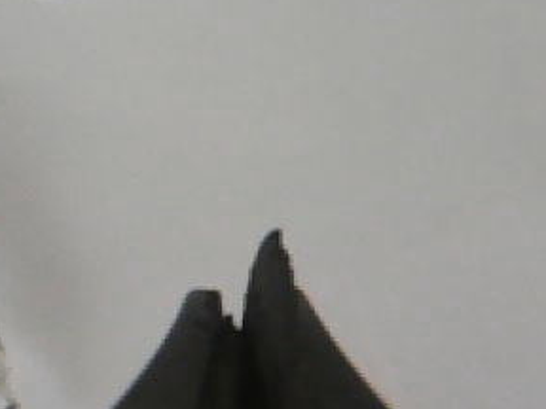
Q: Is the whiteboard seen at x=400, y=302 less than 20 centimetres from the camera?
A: No.
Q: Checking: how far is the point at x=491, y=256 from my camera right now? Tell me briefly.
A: Close to 43.2 centimetres.
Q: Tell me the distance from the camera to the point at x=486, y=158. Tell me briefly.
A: 42.3 centimetres from the camera.
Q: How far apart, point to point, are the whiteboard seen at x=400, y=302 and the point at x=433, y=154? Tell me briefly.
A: Around 6.7 centimetres, point to point.
